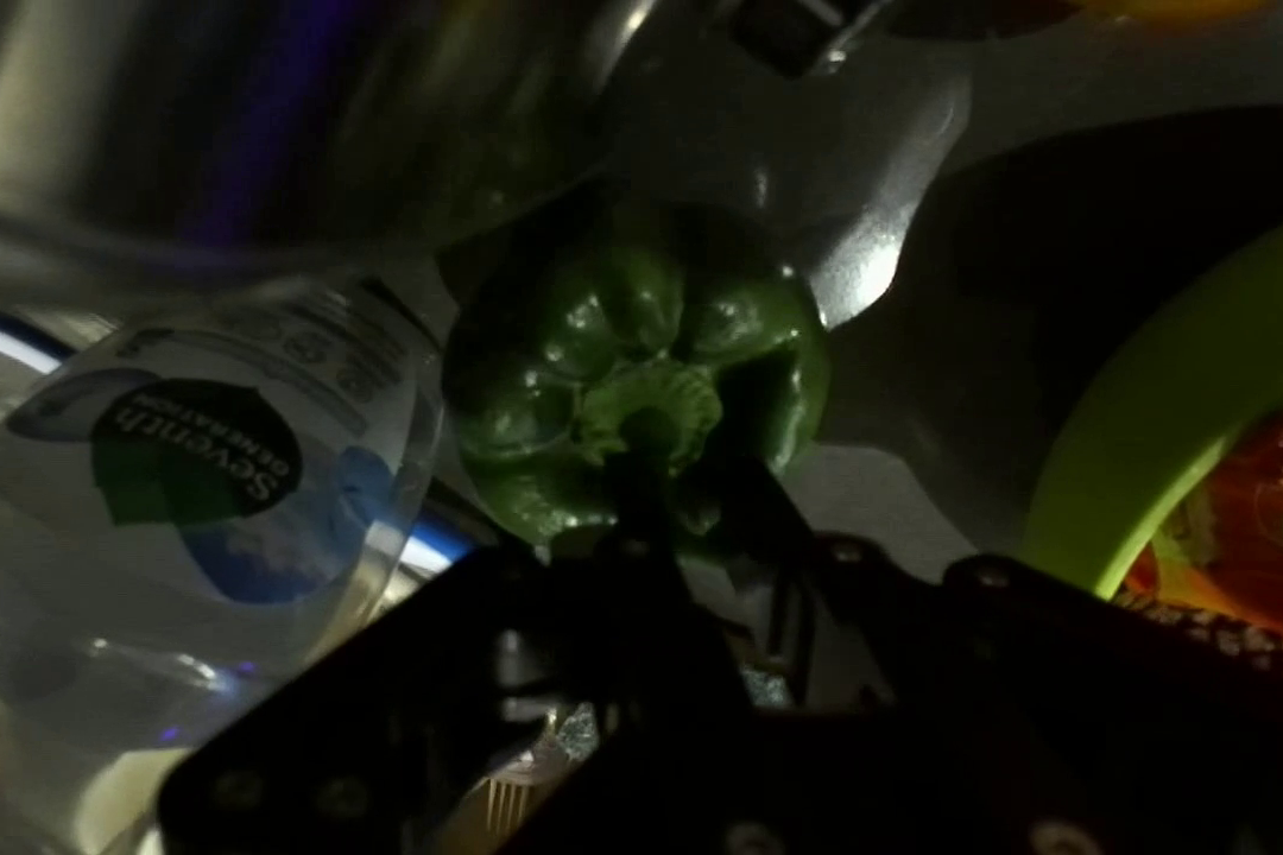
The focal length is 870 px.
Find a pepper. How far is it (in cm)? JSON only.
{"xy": [638, 336], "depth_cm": 16.0}
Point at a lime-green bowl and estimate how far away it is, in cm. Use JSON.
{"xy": [1198, 375], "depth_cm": 16.3}
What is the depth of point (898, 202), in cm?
22.6
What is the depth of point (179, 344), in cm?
20.1
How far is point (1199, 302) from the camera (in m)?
0.178
